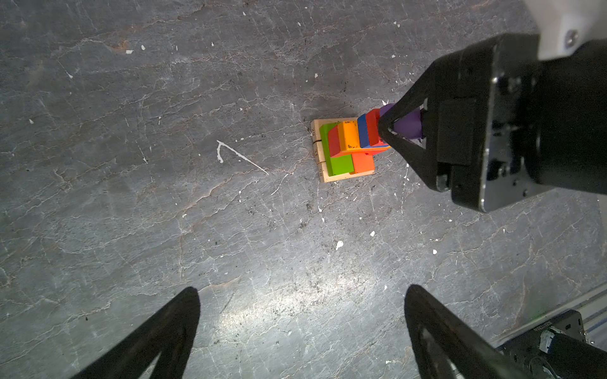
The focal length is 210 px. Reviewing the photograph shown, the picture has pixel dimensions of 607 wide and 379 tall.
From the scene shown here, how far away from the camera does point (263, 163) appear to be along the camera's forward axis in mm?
263

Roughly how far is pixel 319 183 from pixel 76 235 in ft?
0.84

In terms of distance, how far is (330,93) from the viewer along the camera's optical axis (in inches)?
11.68

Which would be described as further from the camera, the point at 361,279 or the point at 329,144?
the point at 361,279

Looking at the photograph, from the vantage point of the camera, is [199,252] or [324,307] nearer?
[199,252]

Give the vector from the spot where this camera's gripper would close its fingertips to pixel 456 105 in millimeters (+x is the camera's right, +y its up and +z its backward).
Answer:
(70, 82, -2)

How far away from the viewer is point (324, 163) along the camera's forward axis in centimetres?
27.0

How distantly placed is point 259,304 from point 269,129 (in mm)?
196

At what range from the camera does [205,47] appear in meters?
0.26

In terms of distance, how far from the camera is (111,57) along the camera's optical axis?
0.23 meters

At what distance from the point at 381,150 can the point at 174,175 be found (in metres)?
0.23

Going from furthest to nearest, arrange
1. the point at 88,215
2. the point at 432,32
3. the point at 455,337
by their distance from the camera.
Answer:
the point at 432,32
the point at 88,215
the point at 455,337

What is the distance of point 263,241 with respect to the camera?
0.26 metres

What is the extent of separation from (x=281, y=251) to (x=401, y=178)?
7.88 inches

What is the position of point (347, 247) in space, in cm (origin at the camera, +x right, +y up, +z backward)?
(5.8, -8.6, -28.5)

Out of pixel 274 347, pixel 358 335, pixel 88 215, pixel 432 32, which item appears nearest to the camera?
pixel 88 215

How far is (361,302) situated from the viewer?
0.28 metres

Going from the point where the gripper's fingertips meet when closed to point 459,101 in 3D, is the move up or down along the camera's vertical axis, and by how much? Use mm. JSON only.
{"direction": "up", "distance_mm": 83}

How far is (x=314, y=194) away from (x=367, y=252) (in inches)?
4.21

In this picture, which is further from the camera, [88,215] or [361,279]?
[361,279]

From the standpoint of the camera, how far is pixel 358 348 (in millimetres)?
278

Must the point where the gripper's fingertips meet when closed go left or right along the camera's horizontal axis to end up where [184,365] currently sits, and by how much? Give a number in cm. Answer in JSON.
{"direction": "left", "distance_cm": 4.7}

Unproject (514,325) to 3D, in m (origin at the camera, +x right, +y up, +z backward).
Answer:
(0.357, -0.232, -0.360)

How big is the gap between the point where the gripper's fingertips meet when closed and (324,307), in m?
0.20

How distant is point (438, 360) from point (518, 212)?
18.15 inches

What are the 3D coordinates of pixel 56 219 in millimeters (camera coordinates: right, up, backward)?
(-237, -37, -204)

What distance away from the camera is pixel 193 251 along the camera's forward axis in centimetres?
23.4
